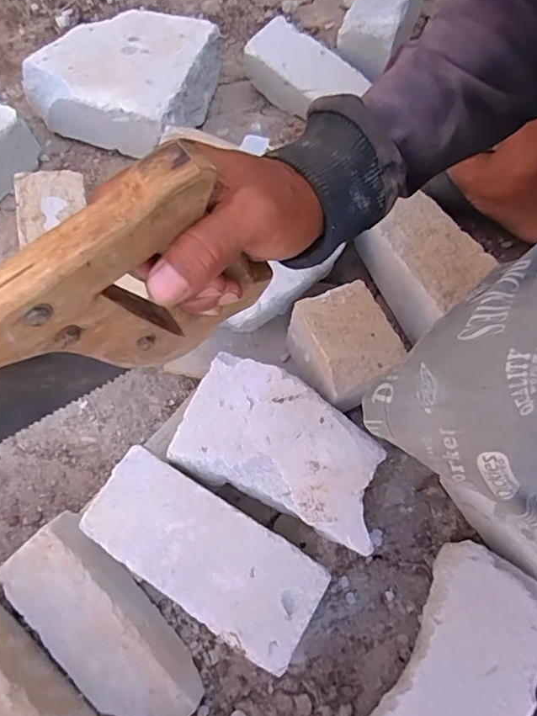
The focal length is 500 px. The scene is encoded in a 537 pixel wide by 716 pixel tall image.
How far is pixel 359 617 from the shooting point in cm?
46.7

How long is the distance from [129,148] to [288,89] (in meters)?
0.225

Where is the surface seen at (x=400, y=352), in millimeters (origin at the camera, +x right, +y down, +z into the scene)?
(118, -6, 460)

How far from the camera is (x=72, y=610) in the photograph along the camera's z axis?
427 millimetres

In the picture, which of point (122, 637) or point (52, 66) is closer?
point (122, 637)

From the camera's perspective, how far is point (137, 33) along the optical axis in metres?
0.646

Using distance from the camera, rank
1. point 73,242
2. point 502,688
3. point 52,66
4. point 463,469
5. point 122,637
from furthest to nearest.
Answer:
point 52,66
point 122,637
point 502,688
point 463,469
point 73,242

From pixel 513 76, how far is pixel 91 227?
0.807 ft

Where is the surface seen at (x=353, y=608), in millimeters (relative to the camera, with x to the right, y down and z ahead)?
(76, 226, 468)

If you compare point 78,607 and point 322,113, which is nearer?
point 322,113

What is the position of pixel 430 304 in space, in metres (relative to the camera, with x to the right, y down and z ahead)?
(0.153, -0.051, 0.484)

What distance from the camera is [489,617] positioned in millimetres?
395

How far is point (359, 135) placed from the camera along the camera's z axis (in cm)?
25.7

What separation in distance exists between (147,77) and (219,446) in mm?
468

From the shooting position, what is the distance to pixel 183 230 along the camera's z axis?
22.2 cm

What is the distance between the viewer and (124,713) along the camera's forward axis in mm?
432

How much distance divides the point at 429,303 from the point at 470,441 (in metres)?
0.257

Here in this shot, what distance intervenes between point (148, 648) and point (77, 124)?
23.96 inches

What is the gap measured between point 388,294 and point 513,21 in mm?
315

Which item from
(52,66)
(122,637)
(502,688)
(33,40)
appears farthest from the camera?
(33,40)

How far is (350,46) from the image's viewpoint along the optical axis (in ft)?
2.165

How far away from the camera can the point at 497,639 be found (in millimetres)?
390

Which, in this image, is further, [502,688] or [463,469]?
[502,688]
